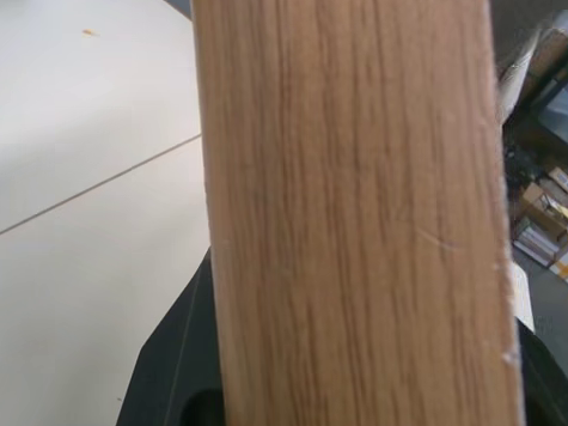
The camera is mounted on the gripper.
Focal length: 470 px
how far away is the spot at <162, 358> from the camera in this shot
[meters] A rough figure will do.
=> 0.07
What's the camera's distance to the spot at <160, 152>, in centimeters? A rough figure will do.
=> 38
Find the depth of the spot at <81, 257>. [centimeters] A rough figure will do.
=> 27
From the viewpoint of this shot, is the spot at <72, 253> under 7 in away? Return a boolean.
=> false
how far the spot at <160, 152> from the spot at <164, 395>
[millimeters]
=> 341
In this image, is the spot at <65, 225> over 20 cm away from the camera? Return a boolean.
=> true
